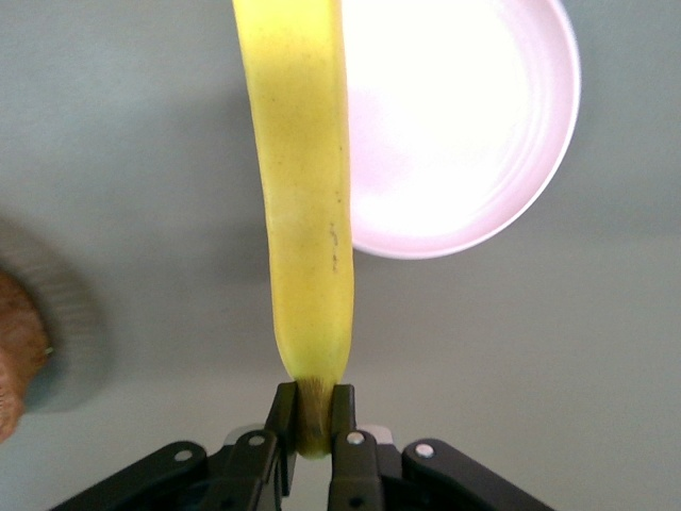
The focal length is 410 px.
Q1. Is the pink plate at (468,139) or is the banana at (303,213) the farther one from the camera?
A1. the pink plate

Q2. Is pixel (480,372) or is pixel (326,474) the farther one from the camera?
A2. pixel (326,474)

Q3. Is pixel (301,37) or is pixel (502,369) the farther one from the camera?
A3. pixel (502,369)

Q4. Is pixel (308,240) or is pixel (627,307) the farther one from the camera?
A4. pixel (627,307)

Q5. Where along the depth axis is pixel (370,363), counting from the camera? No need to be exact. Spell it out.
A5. thirty-eight centimetres

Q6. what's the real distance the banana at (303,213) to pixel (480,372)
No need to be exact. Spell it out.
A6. thirty centimetres

